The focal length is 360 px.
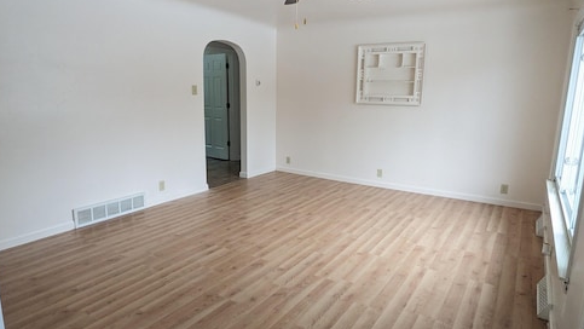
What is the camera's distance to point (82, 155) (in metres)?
3.64

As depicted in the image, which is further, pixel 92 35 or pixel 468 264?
pixel 92 35

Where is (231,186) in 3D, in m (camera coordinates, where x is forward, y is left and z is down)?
(5.27, 0.87, 0.32)

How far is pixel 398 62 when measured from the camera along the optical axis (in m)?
4.93

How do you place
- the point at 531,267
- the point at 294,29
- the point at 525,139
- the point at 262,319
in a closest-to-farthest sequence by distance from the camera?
the point at 262,319 → the point at 531,267 → the point at 525,139 → the point at 294,29

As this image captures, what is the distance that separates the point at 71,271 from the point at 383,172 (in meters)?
3.96

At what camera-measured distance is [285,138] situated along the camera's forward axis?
6.13 metres

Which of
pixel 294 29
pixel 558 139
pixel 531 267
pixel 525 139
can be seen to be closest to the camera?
pixel 531 267

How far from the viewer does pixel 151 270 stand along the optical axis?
2798 mm

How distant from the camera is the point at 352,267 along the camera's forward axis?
2.86 meters

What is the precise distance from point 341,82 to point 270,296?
3.77m

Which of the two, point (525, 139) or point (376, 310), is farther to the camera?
point (525, 139)

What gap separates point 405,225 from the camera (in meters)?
3.79

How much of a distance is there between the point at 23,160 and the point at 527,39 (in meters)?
5.26

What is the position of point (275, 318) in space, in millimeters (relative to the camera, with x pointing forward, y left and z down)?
(2209, 100, 935)

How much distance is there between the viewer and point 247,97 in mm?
5577

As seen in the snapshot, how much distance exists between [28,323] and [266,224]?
6.86ft

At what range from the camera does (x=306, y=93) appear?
19.0 feet

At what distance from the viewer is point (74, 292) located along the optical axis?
2.49 m

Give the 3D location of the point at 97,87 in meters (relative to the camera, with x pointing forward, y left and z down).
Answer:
(3.67, 1.94, -0.76)

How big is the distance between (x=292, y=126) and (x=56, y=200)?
11.5ft

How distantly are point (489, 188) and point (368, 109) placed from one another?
1899 millimetres

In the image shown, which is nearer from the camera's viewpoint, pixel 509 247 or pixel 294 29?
pixel 509 247
